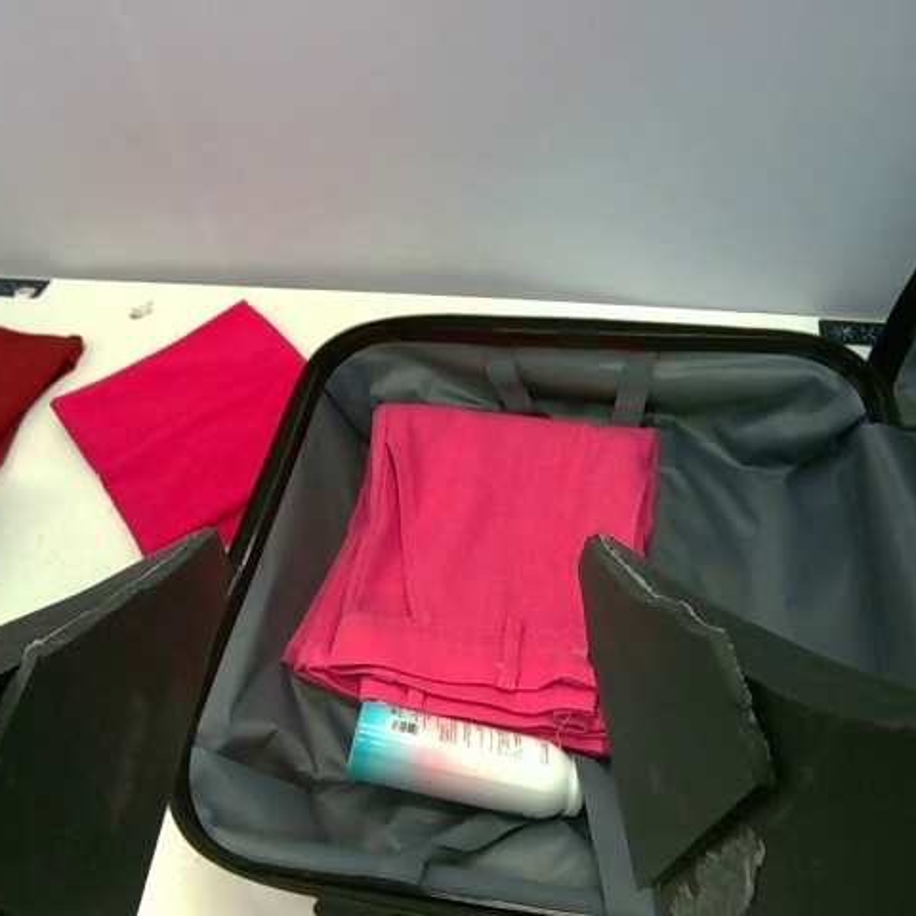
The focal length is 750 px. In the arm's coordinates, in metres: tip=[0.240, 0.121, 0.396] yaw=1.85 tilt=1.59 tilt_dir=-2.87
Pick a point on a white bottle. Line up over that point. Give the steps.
White bottle: pixel (416, 752)
Going straight down, the gripper lands at: (508, 880)
Gap right in the picture ≈ -0.050 m
Gap up in the picture ≈ 0.070 m
Picture right, in the arm's axes = (cos(yaw), sin(yaw)) = (cos(1.85), sin(1.85)) = (-0.276, 0.961)
Picture up, in the arm's axes = (-sin(yaw), cos(yaw)) = (-0.961, -0.276)
Move = gap right · picture right + gap up · picture up = -0.050 · (-0.276, 0.961) + 0.070 · (-0.961, -0.276) = (-0.053, -0.067) m
Goal = tip + move = (0.240, 0.121) + (-0.053, -0.067) = (0.187, 0.054) m
Length of the move = √((-0.053)² + (-0.067)²) = 0.085 m
Lined up already (within 0.02 m)? 0.085 ≥ 0.02, so no
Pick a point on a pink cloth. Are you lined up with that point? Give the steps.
Pink cloth: pixel (445, 611)
Going straight down, the gripper lands at: (508, 880)
Gap right in the picture ≈ -0.035 m
Gap up in the picture ≈ 0.171 m
Picture right, in the arm's axes = (cos(yaw), sin(yaw)) = (cos(1.85), sin(1.85)) = (-0.276, 0.961)
Picture up, in the arm's axes = (-sin(yaw), cos(yaw)) = (-0.961, -0.276)
Move = gap right · picture right + gap up · picture up = -0.035 · (-0.276, 0.961) + 0.171 · (-0.961, -0.276) = (-0.155, -0.081) m
Goal = tip + move = (0.240, 0.121) + (-0.155, -0.081) = (0.085, 0.040) m
Length of the move = √((-0.155)² + (-0.081)²) = 0.175 m
Lined up (within 0.02 m)? 0.175 ≥ 0.02, so no
